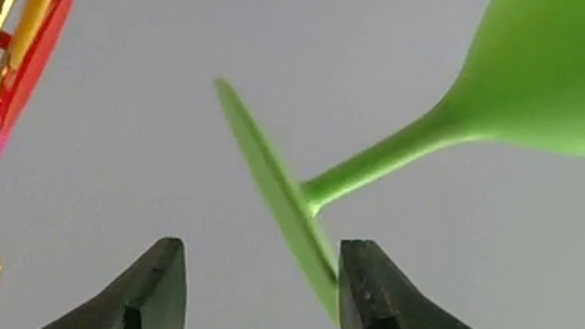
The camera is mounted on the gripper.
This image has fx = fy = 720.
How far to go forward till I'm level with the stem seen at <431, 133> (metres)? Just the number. 0.045
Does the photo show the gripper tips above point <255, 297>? yes
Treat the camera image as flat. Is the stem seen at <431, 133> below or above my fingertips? above
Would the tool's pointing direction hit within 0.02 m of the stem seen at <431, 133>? no
